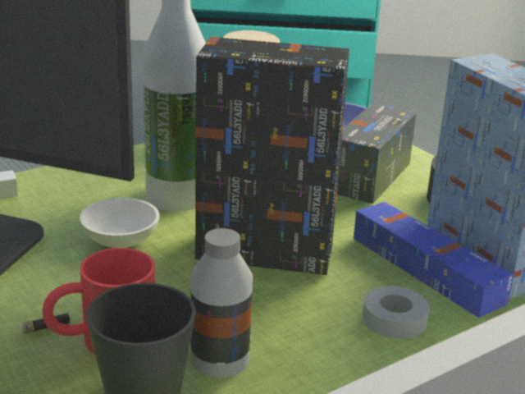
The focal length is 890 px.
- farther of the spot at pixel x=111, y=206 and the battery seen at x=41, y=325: the spot at pixel x=111, y=206
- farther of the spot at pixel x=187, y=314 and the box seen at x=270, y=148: the box seen at x=270, y=148
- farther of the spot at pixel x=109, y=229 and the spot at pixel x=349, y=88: the spot at pixel x=349, y=88
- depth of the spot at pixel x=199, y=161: 91.3 cm
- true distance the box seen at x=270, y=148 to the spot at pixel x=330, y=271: 15.9 cm
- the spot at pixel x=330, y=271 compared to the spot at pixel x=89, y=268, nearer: the spot at pixel x=89, y=268
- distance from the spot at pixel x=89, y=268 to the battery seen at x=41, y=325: 7.7 cm
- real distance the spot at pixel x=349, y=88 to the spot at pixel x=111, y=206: 185.8 cm
